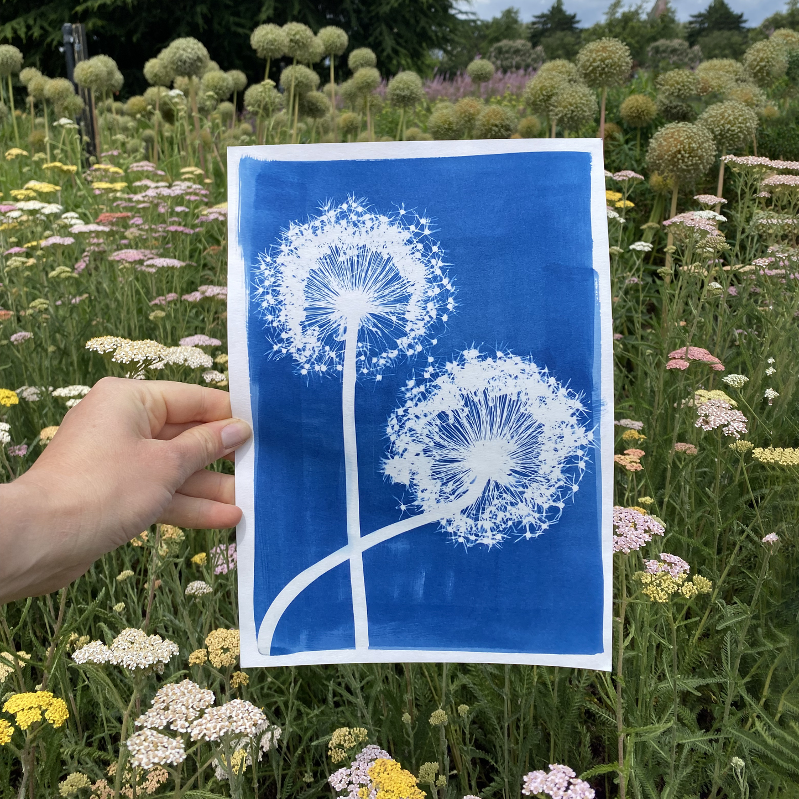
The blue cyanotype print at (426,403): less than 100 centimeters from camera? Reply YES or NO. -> YES
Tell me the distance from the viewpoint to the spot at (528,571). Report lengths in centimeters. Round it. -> 63 centimeters
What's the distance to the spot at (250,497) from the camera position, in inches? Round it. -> 25 inches
